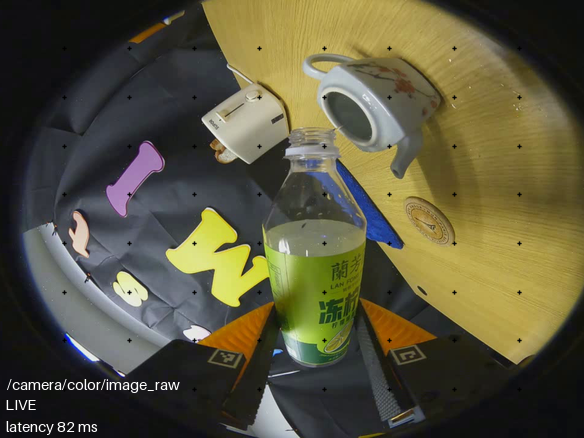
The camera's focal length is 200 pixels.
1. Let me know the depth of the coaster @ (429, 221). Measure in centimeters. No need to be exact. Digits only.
24
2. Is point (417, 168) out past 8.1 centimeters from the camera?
Yes.
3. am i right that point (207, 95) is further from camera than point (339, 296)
Yes.
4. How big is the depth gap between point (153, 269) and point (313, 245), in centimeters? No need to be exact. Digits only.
54
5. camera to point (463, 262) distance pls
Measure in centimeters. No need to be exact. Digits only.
21
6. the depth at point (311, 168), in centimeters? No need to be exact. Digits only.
10
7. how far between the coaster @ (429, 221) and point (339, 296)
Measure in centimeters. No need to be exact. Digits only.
23
